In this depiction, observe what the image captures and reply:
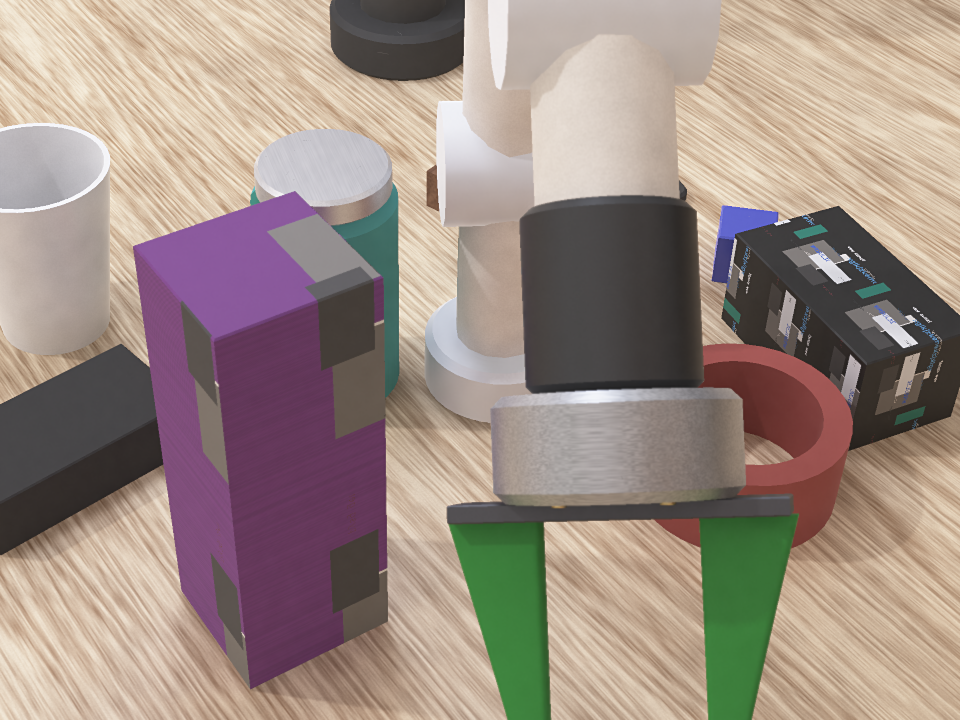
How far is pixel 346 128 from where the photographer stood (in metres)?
1.05

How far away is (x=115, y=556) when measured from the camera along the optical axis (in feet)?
2.46

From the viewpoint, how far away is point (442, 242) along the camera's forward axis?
0.95 m

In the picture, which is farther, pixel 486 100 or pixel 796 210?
pixel 796 210

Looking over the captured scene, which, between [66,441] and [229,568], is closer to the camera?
[229,568]

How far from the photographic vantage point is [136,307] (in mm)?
895

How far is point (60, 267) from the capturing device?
0.82 meters

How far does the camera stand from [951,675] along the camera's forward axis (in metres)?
0.71

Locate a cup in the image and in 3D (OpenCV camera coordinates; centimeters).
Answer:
(53, 238), at (-21.9, -6.2, 80.2)

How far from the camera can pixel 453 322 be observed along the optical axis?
0.84 meters

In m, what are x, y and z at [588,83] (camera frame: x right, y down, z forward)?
(0.033, -0.085, 0.481)

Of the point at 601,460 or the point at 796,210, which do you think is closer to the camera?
the point at 601,460

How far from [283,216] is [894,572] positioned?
34.9 centimetres

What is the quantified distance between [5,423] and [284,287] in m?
0.25

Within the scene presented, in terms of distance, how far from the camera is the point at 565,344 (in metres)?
0.48

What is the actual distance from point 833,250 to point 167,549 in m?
0.39

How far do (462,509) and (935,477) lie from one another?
15.51 inches

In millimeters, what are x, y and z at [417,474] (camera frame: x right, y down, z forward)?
(-32, 58, 798)
